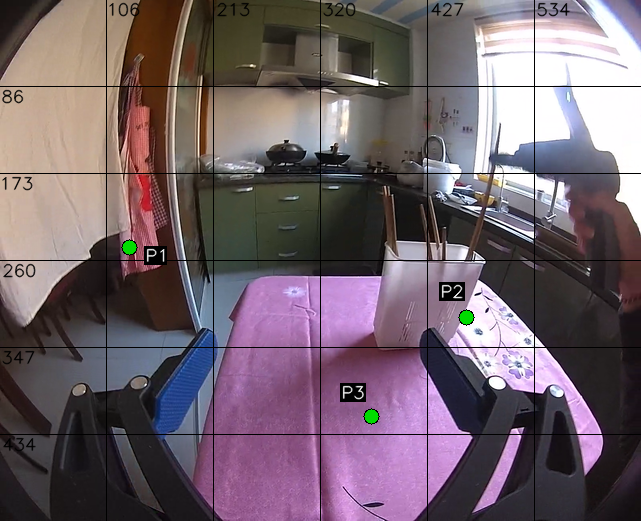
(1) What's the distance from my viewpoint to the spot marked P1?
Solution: It's roughly 86.5 cm from the lens.
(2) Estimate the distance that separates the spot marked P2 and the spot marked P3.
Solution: 30.2 cm
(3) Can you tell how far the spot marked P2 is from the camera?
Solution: About 42.5 cm.
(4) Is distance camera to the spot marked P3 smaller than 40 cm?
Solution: Yes.
